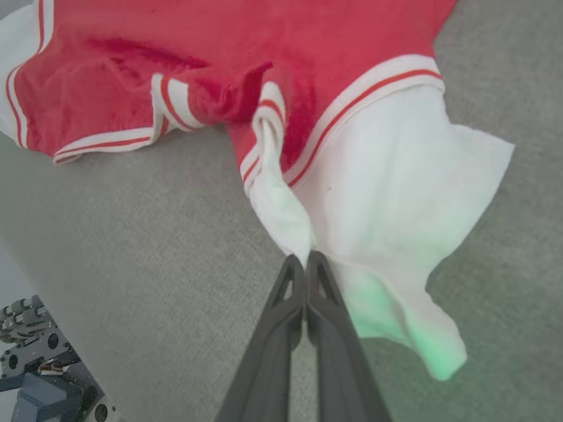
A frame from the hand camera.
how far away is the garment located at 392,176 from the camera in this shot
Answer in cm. It's about 12.2 cm away.
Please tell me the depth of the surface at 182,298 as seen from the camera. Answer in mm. Around 182 mm.
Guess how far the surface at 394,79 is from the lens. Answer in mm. I'd estimate 129 mm.
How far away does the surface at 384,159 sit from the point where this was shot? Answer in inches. The camera is 4.8 in from the surface at 384,159.
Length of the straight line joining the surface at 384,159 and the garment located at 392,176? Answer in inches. ~0.3 in
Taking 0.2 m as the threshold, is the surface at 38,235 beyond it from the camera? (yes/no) yes
